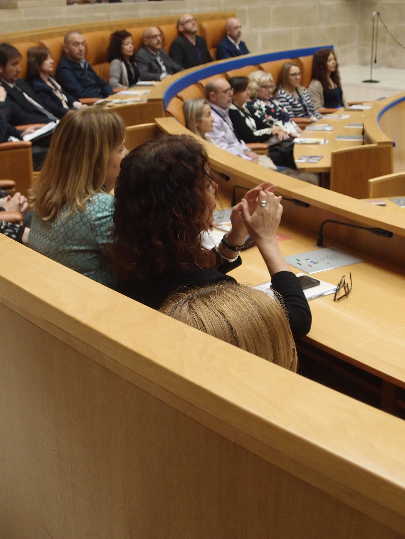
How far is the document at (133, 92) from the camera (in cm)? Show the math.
Endpoints: (116, 92), (149, 93)
True size ≈ 31.3 cm
Size in pixels = sqrt((149 - 116)^2 + (93 - 92)^2) = 33 px
Focal length ≈ 790 px
Distance from the camera = focal length * true size / size in pixels = 790 * 31.3 / 33 = 749.3 cm
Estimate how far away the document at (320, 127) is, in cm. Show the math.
Endpoints: (305, 127), (333, 127)
True size ≈ 25.2 cm
Size in pixels = 333 - 305 = 28 px
Distance from the camera = focal length * true size / size in pixels = 790 * 25.2 / 28 = 711.0 cm
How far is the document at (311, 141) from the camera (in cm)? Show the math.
Endpoints: (293, 140), (328, 141)
True size ≈ 28.3 cm
Size in pixels = sqrt((328 - 293)^2 + (141 - 140)^2) = 35 px
Distance from the camera = focal length * true size / size in pixels = 790 * 28.3 / 35 = 638.8 cm
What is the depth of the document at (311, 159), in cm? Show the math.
Endpoints: (296, 159), (322, 158)
True size ≈ 19.1 cm
Size in pixels = sqrt((322 - 296)^2 + (159 - 158)^2) = 26 px
Distance from the camera = focal length * true size / size in pixels = 790 * 19.1 / 26 = 580.3 cm
